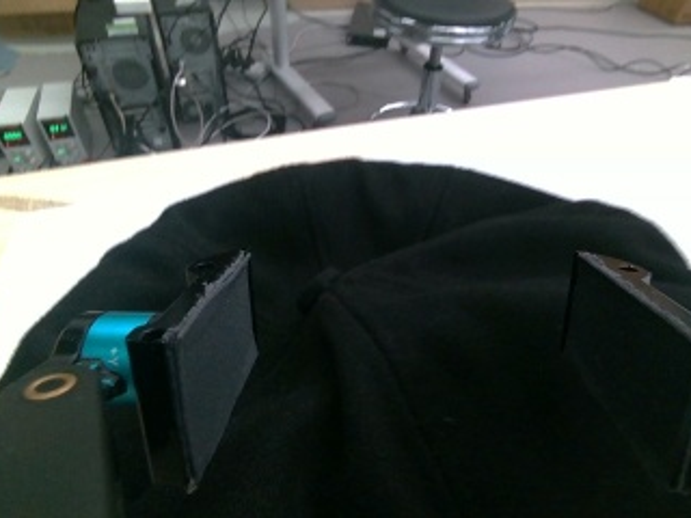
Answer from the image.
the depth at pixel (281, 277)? About 19.4 cm.
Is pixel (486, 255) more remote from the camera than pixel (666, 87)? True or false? False.
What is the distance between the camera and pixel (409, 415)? About 10.7 cm.
